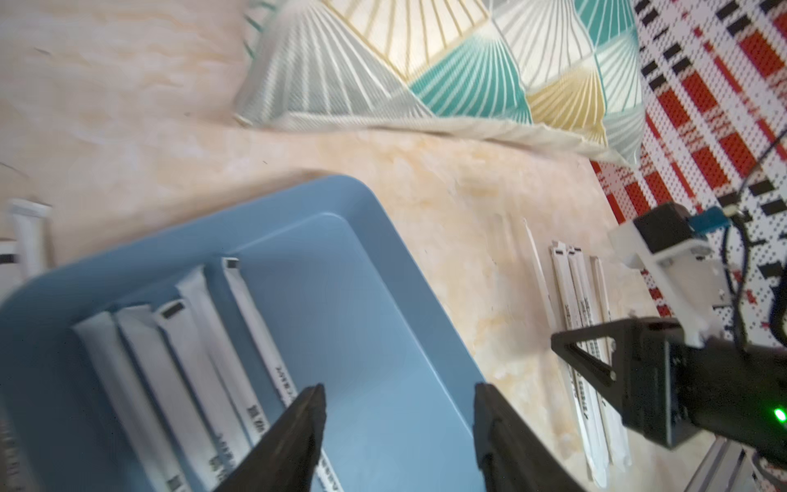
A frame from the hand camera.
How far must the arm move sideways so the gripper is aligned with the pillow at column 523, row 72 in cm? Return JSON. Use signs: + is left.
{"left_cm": -9.6}

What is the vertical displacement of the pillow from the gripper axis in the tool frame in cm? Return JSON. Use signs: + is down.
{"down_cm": -10.2}

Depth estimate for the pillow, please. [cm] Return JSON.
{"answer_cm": 21.3}

